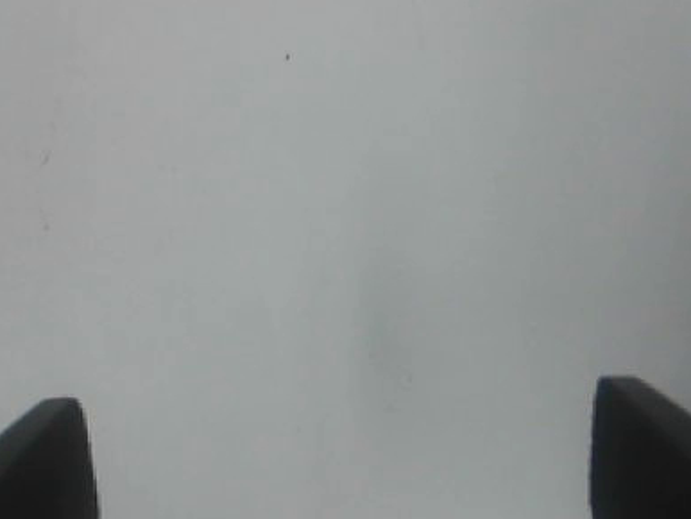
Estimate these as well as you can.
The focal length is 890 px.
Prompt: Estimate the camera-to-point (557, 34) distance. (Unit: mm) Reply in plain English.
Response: It's roughly 301mm from the lens.

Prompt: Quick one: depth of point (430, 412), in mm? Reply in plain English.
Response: Roughly 291mm.

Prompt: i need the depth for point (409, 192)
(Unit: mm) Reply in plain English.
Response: 295mm from the camera.

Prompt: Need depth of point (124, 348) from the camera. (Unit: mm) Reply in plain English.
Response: Approximately 287mm.

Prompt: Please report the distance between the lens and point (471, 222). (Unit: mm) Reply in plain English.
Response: About 296mm.

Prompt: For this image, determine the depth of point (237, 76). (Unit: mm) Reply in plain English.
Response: Point (237, 76) sits about 294mm away.

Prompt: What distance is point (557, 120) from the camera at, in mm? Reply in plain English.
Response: 299mm.

